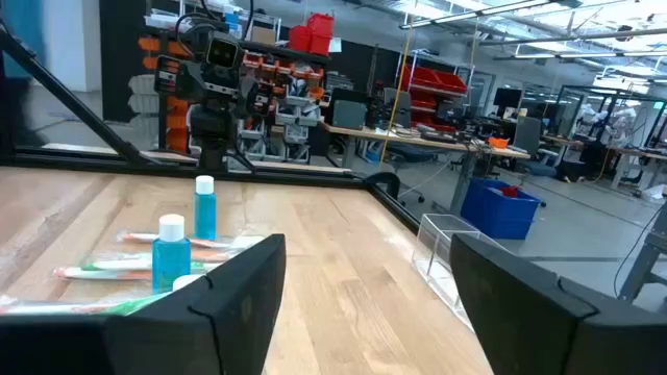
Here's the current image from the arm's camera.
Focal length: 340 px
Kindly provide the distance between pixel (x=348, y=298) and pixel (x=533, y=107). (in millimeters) Around 6041 mm, point to point.
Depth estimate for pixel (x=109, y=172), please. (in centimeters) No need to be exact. 66 cm or so.
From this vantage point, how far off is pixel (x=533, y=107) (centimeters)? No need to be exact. Pixel (x=533, y=107) sits about 535 cm away.
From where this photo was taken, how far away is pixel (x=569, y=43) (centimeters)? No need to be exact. That's 518 cm.
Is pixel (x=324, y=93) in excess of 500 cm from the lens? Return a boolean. False
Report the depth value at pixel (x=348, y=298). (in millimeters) Estimated at 404 mm.
